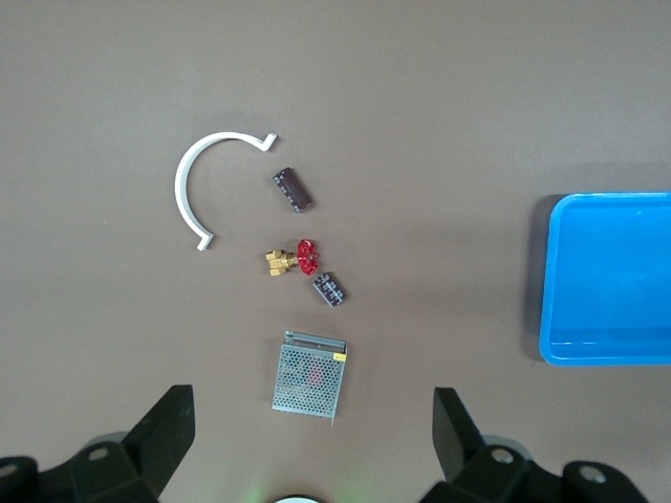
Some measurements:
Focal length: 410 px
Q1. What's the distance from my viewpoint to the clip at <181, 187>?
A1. The clip at <181, 187> appears at a camera distance of 582 millimeters.

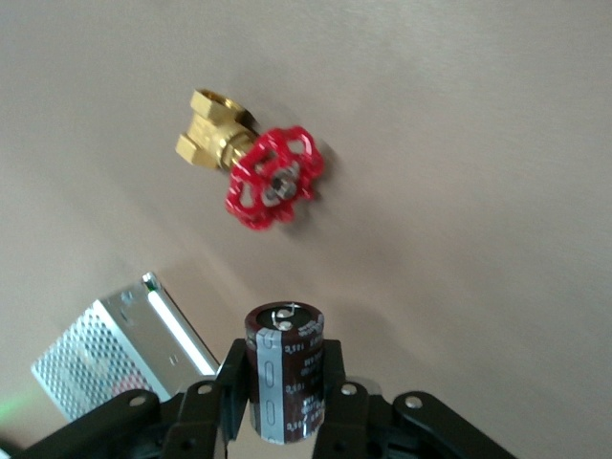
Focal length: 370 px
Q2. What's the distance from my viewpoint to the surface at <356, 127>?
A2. The surface at <356, 127> appears at a camera distance of 176 millimeters.

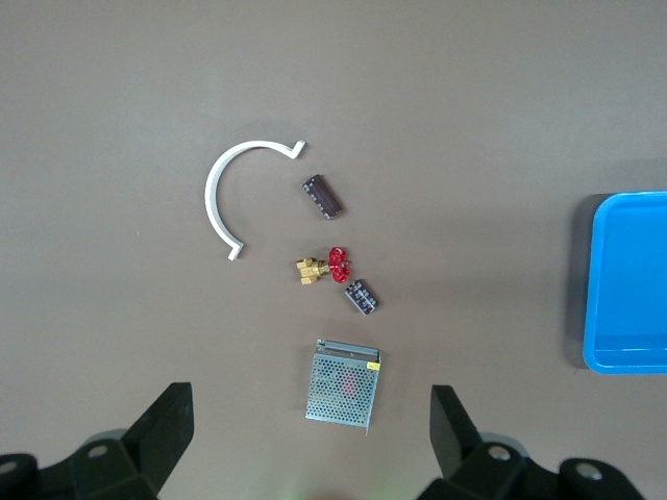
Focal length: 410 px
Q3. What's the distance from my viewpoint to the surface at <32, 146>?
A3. The surface at <32, 146> appears at a camera distance of 597 millimeters.

